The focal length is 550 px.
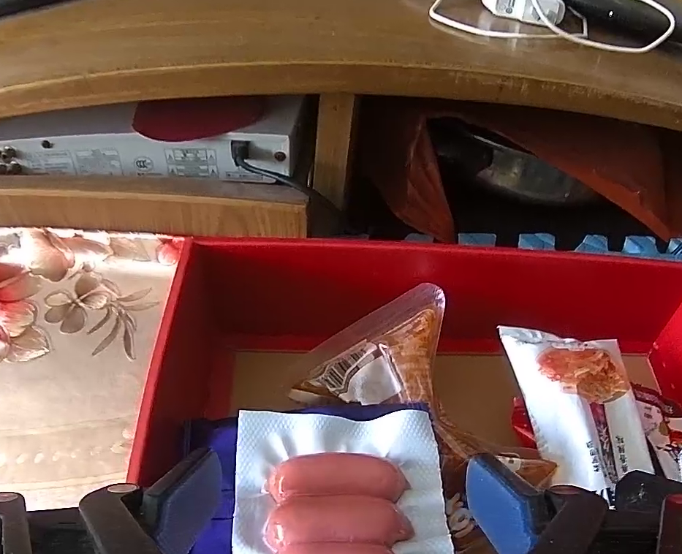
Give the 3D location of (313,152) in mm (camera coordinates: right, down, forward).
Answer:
(-18, -83, 358)

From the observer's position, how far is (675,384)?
27.5 cm

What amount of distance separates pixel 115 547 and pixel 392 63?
0.25 meters

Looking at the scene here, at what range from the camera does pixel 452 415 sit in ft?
0.86

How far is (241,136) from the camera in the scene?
328 millimetres

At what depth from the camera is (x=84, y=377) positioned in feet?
0.87

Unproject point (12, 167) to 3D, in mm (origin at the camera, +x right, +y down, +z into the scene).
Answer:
(-239, -86, 344)

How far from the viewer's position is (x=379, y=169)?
0.38 meters

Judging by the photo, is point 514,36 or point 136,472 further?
point 514,36

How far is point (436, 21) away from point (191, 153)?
0.18 m

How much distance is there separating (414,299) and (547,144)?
20.0 centimetres

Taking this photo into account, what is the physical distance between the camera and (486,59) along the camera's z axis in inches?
10.96

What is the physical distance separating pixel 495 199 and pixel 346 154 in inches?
6.05

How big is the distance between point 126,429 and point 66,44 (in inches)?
9.39

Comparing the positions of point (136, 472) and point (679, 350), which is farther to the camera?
point (679, 350)

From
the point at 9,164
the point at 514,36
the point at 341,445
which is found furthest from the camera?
the point at 9,164

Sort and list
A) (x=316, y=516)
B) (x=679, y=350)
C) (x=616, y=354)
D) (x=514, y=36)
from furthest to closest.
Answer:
(x=514, y=36) → (x=679, y=350) → (x=616, y=354) → (x=316, y=516)

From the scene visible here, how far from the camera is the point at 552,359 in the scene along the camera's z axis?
0.751 ft

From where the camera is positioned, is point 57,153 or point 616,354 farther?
point 57,153

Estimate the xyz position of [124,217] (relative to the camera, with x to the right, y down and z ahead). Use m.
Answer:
(-0.131, -0.038, 0.313)

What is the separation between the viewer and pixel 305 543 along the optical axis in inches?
5.71

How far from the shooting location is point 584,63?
0.30 m

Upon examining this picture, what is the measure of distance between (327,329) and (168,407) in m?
0.10
